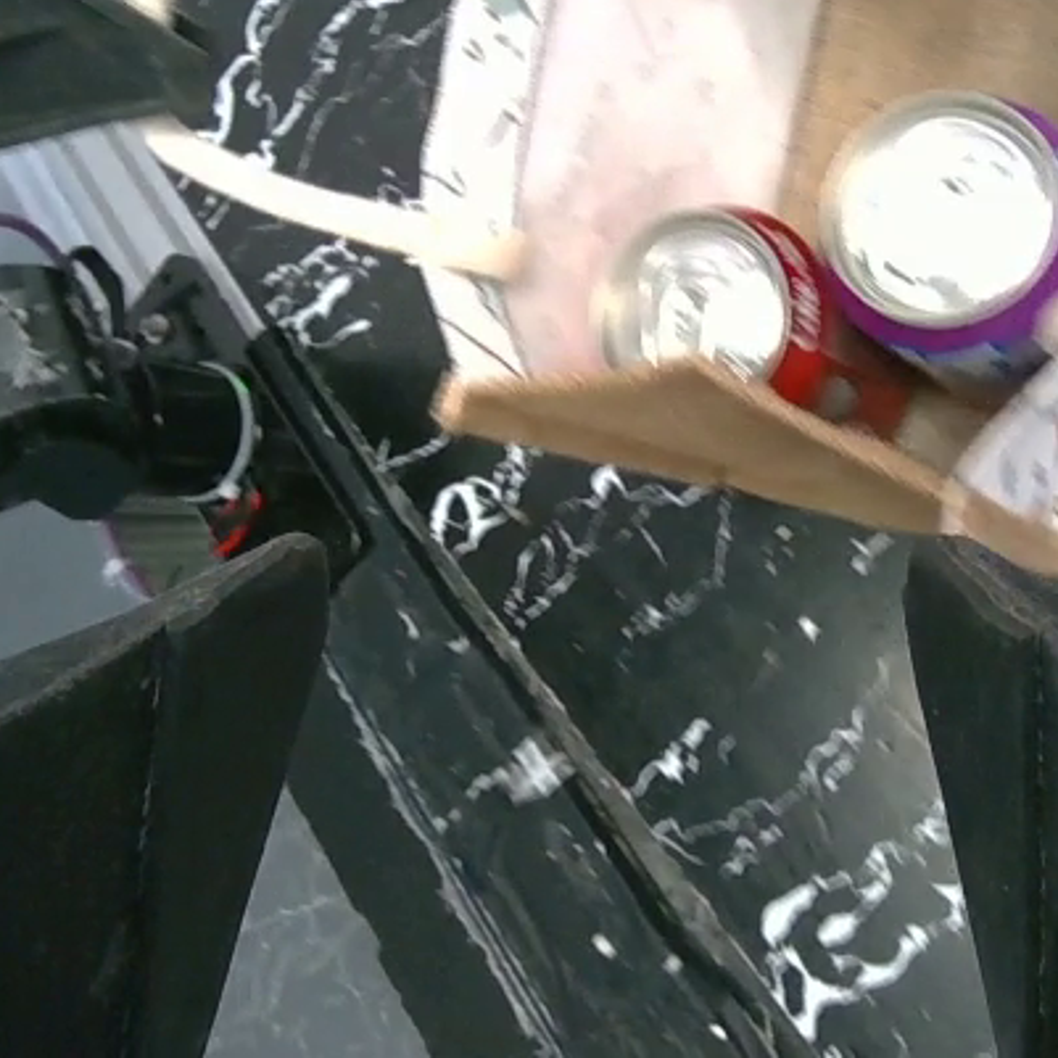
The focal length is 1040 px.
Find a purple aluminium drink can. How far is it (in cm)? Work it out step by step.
Location: (964, 201)
Opposite edges: (886, 347), (1027, 112)
Size in pixels = √((1027 - 886)² + (347 - 112)²) = 274 px
True size ≈ 6.1 cm
Depth = focal length × true size / size in pixels = 1040 × 6.1 / 274 = 23.2 cm
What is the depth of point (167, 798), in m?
0.101
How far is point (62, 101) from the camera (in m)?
0.238
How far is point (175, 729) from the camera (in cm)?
10.2
